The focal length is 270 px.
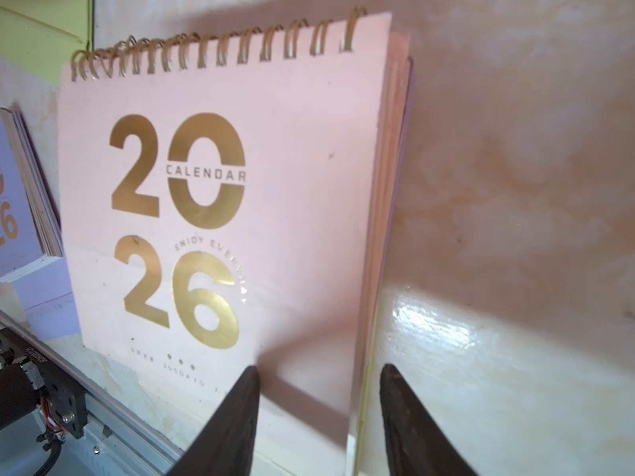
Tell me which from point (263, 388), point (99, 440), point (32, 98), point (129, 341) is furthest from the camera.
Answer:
point (99, 440)

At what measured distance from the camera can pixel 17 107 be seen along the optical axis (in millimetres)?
254

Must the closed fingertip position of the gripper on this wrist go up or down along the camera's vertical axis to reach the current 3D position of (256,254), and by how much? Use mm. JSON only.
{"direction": "up", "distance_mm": 44}

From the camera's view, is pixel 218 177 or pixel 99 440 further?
pixel 99 440

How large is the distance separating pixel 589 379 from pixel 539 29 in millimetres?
127

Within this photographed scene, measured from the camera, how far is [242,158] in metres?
0.082

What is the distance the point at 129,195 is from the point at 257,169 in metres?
0.061

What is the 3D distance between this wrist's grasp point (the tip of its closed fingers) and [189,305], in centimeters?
5.5

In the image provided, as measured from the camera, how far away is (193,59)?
0.276 feet

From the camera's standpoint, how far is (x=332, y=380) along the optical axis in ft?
0.295

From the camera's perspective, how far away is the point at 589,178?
3.81 inches

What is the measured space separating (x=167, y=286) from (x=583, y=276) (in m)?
0.161

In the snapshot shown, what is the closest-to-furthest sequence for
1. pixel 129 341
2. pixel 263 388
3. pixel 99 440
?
pixel 263 388
pixel 129 341
pixel 99 440

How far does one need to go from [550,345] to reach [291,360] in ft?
0.352

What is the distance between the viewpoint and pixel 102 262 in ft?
0.391

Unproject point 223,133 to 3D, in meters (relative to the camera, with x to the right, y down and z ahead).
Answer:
(-0.030, -0.031, 0.083)

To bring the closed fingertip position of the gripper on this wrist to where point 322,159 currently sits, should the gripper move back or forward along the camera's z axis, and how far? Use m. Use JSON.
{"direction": "back", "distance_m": 0.024}

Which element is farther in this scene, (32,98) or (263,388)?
(32,98)

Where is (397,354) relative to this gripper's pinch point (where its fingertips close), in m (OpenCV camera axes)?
(0.042, 0.008, 0.044)

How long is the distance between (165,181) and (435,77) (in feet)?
0.371

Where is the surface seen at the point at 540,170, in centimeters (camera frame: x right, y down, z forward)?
(8.5, -2.4, 10.2)

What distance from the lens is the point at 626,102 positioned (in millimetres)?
89

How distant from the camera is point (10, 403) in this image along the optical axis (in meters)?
0.310

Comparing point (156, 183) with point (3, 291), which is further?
point (3, 291)

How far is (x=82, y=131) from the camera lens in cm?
11.0

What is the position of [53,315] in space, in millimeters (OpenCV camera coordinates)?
(-293, 80, 296)

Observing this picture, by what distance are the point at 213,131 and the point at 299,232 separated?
0.136ft
